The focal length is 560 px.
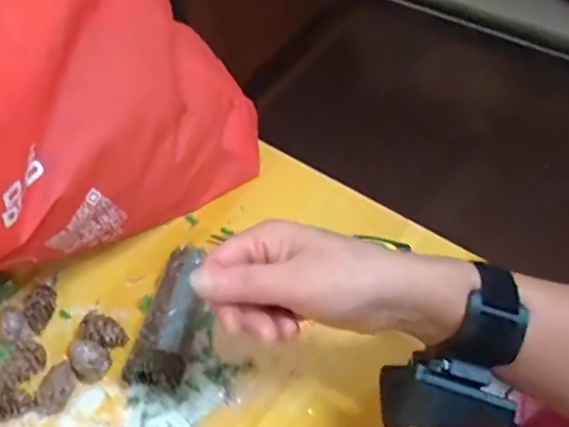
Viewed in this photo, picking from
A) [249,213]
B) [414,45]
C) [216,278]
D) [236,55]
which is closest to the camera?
[216,278]

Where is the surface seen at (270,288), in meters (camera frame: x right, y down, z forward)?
(-0.007, 0.037, 0.275)

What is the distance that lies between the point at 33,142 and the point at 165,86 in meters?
0.127

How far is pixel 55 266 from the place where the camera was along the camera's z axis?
1.513 feet

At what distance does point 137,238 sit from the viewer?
470mm

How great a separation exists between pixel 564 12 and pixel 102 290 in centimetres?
51.6

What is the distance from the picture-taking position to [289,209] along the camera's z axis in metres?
0.494

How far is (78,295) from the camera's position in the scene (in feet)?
1.457

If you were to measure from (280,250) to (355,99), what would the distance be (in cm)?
51.8

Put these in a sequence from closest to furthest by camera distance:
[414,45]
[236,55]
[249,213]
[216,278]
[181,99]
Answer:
[216,278], [181,99], [249,213], [414,45], [236,55]

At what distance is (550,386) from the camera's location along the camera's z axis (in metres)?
0.308

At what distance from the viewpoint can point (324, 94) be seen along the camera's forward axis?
0.788 m

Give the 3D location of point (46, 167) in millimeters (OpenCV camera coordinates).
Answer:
(-150, -29, 352)

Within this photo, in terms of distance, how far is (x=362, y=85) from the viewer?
0.751 meters

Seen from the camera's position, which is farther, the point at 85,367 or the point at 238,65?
the point at 238,65

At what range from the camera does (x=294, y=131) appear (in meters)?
0.875

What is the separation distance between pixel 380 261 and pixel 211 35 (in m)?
0.613

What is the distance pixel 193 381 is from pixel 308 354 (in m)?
0.083

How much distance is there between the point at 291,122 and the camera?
858 mm

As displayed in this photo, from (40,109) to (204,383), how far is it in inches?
8.21

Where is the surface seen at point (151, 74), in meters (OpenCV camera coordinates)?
(-0.101, -0.105, 0.425)

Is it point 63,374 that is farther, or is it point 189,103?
point 189,103
